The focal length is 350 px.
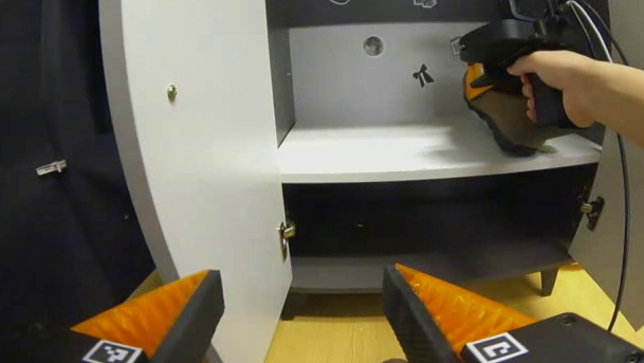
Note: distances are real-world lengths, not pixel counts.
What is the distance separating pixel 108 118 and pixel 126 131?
85.5cm

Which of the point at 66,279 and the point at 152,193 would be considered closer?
the point at 152,193

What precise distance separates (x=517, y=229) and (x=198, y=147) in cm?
55.9

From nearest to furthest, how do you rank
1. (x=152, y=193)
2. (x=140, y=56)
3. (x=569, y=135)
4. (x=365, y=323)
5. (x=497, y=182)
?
1. (x=140, y=56)
2. (x=152, y=193)
3. (x=569, y=135)
4. (x=365, y=323)
5. (x=497, y=182)

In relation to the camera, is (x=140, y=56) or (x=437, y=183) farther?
(x=437, y=183)

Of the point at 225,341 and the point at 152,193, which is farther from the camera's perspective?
the point at 225,341

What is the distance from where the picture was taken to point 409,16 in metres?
0.539

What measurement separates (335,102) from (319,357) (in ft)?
1.691

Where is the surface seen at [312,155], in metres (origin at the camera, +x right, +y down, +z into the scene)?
(-0.013, -0.041, 0.465)

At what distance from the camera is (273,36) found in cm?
43.3

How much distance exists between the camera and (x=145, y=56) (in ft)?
0.448

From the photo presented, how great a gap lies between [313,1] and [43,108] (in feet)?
2.598

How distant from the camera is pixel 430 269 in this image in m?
0.483

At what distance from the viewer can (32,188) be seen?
662 mm

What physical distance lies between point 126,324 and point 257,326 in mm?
268

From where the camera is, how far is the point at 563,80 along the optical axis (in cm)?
24.0

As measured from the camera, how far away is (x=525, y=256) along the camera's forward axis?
0.465m

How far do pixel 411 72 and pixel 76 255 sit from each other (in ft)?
3.520

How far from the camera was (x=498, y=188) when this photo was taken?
0.670 meters

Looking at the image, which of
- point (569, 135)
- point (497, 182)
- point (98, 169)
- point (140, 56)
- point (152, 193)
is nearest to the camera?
point (140, 56)

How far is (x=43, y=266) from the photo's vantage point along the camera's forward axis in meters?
0.686

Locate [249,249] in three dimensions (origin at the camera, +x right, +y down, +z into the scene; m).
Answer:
(-0.066, 0.074, 0.307)

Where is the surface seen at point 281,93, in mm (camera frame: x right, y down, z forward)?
(-61, -152, 498)
